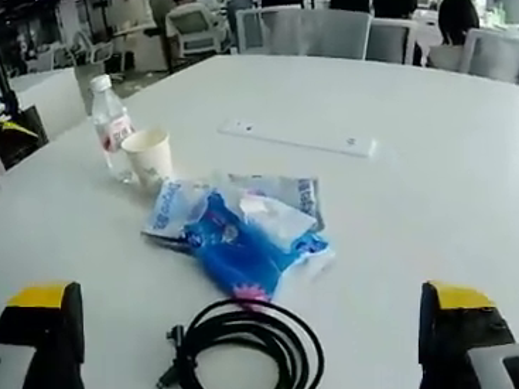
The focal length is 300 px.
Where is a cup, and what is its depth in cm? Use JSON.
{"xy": [149, 152], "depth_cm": 40.4}
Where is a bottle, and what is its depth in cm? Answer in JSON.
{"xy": [111, 119], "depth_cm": 42.6}
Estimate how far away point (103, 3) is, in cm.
475.0
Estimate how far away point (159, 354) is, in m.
0.227
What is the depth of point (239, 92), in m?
0.809
